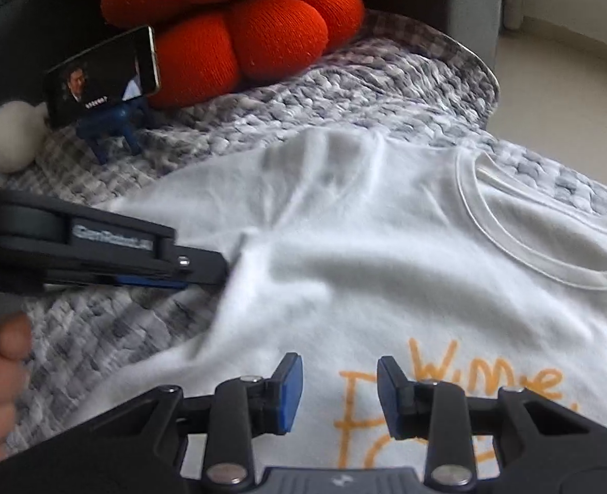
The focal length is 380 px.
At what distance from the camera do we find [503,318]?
175 millimetres

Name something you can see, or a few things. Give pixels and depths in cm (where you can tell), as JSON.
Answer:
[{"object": "white plush", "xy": [6, 145]}, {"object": "white long-sleeved shirt", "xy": [389, 264], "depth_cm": 20.6}, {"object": "blue stand", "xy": [120, 118], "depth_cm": 35.7}]

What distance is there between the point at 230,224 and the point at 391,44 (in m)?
0.371

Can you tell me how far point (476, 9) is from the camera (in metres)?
0.442

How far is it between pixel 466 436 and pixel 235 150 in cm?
28.3

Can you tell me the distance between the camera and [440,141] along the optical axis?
29.4 centimetres

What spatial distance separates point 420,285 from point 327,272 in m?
0.052

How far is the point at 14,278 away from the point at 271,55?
1.161 feet

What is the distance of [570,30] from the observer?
4.271ft

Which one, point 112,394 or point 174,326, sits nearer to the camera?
point 112,394

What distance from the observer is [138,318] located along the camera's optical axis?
0.225 meters

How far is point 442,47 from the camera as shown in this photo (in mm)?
454

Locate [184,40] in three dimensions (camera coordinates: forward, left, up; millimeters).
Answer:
(378, 140, 235)

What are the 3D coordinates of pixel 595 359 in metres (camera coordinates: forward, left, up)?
(0.147, -0.147, -0.055)

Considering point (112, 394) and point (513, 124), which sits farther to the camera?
point (513, 124)

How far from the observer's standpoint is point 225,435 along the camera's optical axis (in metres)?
0.068

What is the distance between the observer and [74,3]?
0.492 m

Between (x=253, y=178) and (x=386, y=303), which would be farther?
(x=253, y=178)
